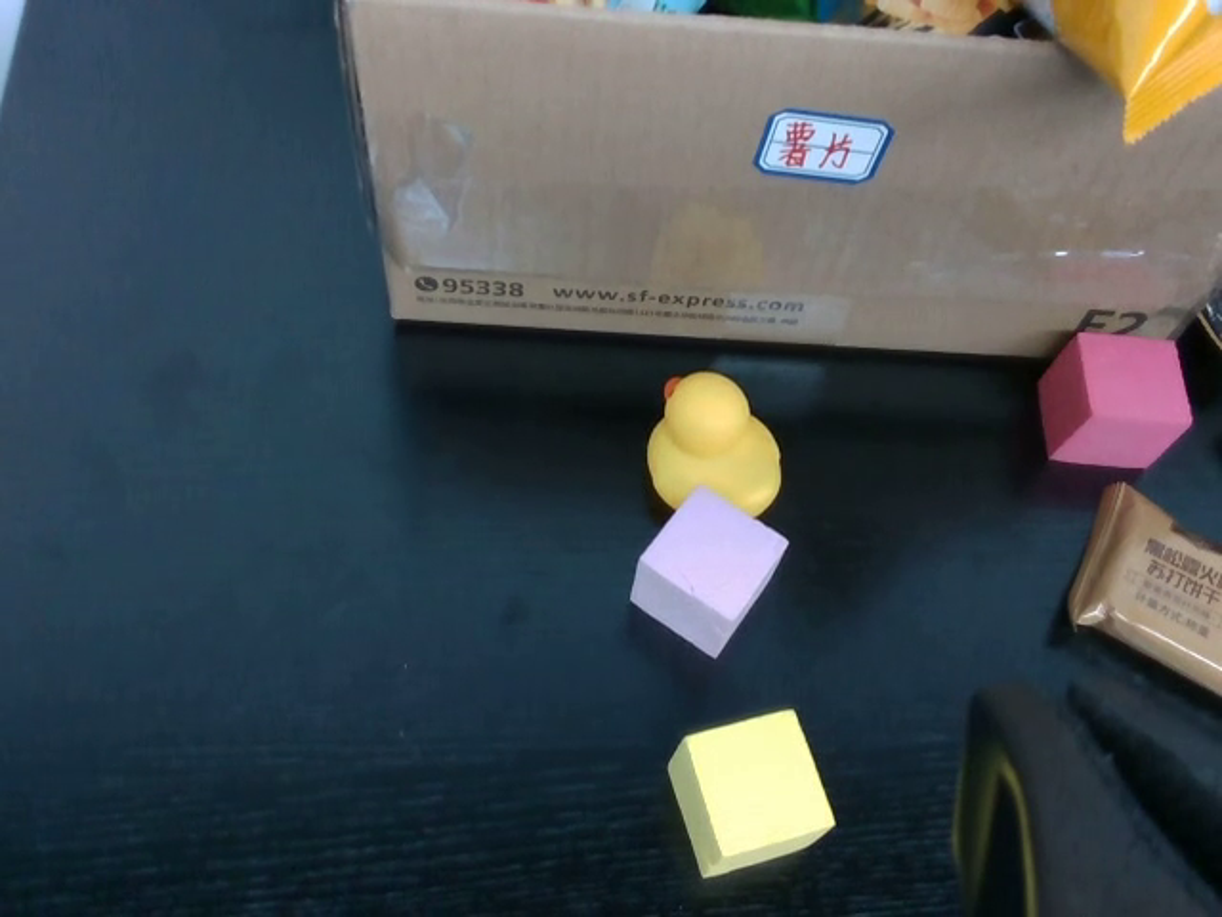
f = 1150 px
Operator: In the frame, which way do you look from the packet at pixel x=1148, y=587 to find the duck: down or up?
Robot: up
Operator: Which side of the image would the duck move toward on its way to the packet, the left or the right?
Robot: right
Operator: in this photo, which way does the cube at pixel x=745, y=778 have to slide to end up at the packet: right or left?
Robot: right
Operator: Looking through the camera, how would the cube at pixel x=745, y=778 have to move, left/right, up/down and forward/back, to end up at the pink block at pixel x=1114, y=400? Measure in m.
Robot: 0.146 metres right; 0.118 metres up; 0.085 metres forward
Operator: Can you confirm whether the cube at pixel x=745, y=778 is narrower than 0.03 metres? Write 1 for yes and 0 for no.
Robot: 0
